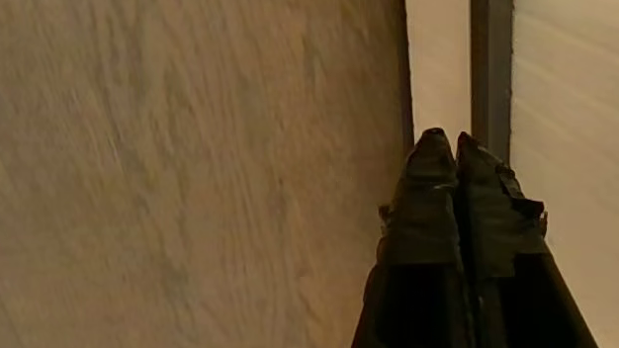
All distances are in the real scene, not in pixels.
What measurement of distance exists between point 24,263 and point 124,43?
20.9 centimetres

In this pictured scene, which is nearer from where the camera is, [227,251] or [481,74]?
[481,74]

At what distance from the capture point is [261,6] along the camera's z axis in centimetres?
53.4

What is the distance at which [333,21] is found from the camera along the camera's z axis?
0.55m

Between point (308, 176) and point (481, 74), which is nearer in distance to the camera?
point (481, 74)

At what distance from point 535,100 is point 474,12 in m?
0.05

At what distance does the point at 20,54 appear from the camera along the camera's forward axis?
1.670 ft

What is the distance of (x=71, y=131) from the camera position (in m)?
0.54

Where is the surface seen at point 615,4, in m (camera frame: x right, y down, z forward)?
(0.108, -0.060, 0.215)

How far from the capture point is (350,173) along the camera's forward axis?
61.9 cm

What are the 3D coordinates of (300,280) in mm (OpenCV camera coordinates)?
(-8, 108, 655)

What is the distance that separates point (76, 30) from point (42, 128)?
84 mm

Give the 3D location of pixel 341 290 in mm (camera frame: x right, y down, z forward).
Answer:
(35, 123, 674)

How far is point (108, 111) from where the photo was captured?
0.54 metres

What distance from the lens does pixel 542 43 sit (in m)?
0.27

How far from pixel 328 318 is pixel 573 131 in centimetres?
46.8

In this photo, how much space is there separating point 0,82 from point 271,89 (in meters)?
0.20

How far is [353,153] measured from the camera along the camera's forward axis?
611 millimetres

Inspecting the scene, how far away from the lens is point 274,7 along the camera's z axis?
1.764 feet

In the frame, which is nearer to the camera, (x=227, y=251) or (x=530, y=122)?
(x=530, y=122)

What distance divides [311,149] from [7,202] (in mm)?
254
